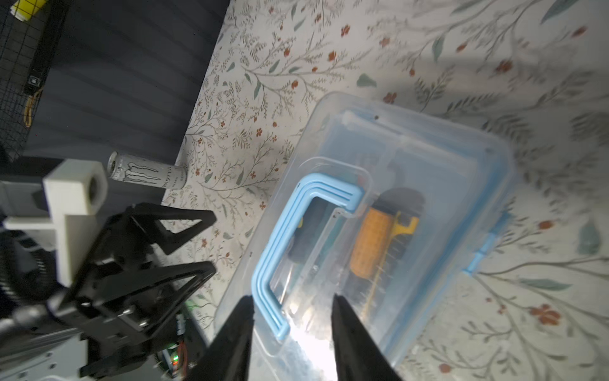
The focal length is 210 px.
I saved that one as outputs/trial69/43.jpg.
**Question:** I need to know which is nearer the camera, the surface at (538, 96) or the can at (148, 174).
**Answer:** That's the surface at (538, 96).

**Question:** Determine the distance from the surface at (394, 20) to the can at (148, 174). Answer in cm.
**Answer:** roughly 52.8 cm

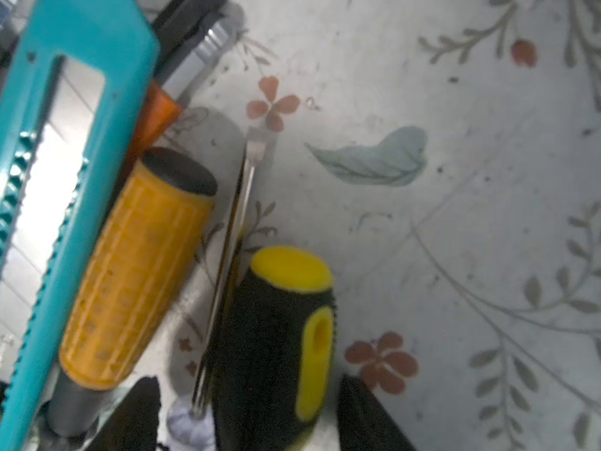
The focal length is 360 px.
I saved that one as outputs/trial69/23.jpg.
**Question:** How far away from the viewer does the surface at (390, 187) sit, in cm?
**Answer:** It's 9.3 cm away.

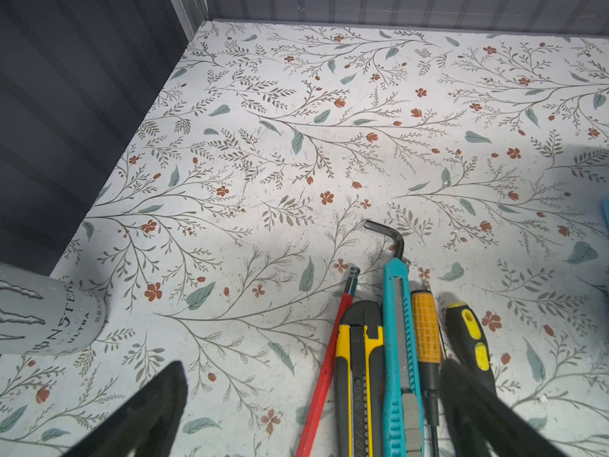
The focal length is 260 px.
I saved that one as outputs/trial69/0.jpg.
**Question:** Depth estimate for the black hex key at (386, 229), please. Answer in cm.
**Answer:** Its depth is about 27.2 cm.

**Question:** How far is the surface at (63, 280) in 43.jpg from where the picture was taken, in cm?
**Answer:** That's 16.7 cm.

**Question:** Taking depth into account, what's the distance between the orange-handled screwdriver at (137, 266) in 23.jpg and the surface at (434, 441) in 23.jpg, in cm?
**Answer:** About 8.7 cm, straight-line.

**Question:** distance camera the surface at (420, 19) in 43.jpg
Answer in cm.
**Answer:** It's about 27.2 cm away.

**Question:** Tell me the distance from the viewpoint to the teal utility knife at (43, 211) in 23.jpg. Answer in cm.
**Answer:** Approximately 7.6 cm.

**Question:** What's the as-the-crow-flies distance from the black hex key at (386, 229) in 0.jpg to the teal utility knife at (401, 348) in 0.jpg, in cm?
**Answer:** The distance is about 10.9 cm.

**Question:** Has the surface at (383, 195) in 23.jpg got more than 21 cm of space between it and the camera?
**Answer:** nope

